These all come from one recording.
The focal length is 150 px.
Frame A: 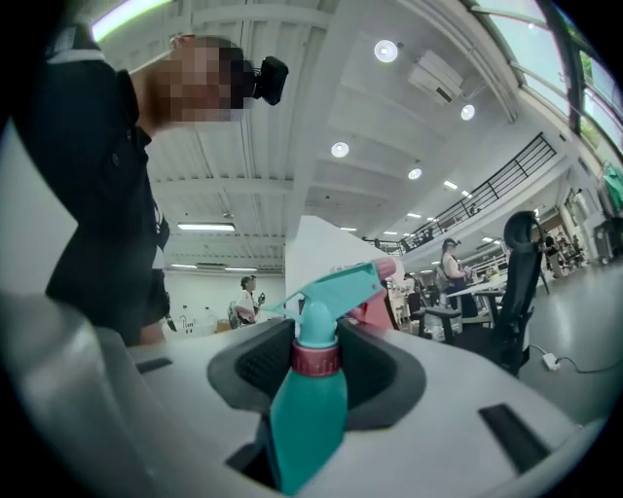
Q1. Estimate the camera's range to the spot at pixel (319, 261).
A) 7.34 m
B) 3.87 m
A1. B

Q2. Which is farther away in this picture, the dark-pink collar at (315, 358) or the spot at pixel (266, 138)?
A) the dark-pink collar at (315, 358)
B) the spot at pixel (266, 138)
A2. B

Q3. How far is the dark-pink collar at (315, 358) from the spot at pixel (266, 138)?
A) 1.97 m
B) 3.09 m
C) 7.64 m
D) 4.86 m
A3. A

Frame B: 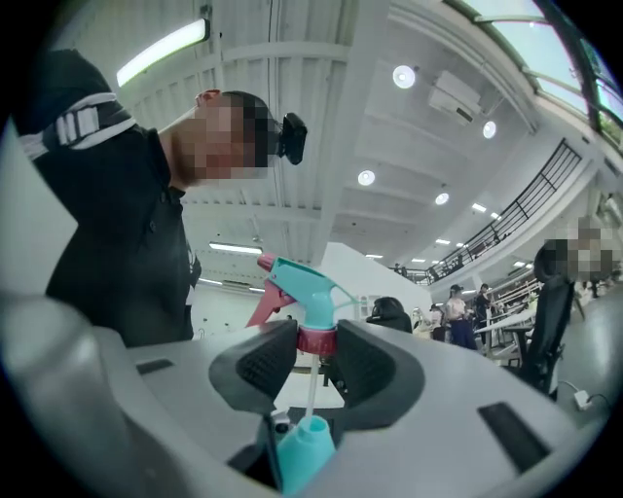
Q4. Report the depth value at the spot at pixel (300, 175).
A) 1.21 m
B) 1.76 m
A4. B

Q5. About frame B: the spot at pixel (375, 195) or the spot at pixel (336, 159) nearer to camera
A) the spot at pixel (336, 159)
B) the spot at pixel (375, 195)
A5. A

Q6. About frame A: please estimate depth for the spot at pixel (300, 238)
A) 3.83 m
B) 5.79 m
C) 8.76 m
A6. A

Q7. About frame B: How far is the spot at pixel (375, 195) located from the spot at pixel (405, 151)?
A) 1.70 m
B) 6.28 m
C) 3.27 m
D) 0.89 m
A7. A

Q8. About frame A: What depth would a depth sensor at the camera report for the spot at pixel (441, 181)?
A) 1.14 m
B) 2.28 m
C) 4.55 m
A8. C

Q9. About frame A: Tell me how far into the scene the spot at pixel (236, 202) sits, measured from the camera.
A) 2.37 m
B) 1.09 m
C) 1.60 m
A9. A

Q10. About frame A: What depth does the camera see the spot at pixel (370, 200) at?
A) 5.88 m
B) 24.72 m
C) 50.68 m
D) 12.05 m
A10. A

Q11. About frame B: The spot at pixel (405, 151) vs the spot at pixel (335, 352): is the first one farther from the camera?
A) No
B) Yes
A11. B

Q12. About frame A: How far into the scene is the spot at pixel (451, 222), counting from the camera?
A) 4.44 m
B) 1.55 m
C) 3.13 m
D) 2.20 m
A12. A

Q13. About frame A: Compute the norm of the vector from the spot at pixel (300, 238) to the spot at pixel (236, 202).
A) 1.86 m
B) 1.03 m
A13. A

